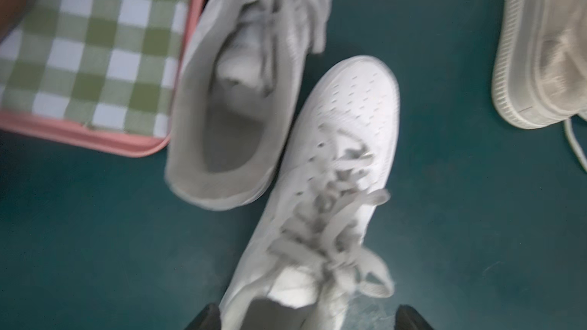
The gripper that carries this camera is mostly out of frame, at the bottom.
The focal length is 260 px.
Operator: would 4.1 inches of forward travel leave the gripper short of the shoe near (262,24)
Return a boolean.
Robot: true
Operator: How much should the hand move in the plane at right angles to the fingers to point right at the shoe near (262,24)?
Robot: 1.2 inches left and 3.9 inches up
